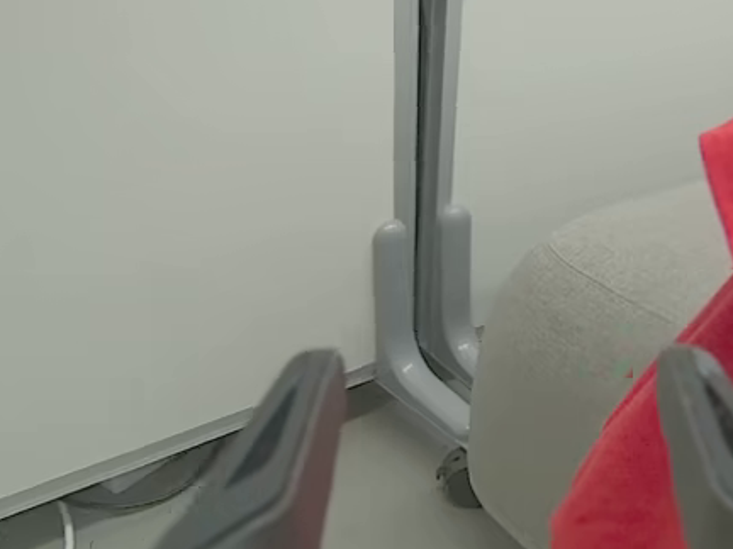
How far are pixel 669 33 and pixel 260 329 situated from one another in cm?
57.1

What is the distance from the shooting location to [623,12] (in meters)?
0.876

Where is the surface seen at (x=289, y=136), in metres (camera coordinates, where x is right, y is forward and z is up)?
(-0.062, 0.744, 0.119)

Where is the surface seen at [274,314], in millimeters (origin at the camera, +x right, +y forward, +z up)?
(-82, 805, -38)

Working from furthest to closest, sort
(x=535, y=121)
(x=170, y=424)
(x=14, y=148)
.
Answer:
(x=535, y=121), (x=170, y=424), (x=14, y=148)

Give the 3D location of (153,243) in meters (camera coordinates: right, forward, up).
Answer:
(-0.169, 0.719, 0.025)

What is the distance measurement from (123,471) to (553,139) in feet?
1.806

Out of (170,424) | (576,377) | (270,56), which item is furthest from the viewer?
(170,424)

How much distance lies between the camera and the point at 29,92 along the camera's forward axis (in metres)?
0.629

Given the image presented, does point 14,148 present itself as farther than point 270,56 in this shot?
No

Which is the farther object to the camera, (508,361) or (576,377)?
(508,361)

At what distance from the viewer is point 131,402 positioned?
76.3 centimetres

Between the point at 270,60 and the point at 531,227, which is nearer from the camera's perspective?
the point at 270,60

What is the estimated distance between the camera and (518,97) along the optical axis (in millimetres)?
856

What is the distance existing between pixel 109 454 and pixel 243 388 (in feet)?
0.421

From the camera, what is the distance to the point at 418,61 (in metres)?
0.790

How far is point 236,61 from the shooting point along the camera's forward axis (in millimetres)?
693

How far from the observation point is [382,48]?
754 millimetres

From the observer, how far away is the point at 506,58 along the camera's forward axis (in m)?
0.828

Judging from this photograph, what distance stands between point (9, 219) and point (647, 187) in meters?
0.716

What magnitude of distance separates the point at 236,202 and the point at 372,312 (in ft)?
0.656

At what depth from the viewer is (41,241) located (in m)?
0.672

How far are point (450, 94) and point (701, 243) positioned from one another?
1.194 ft
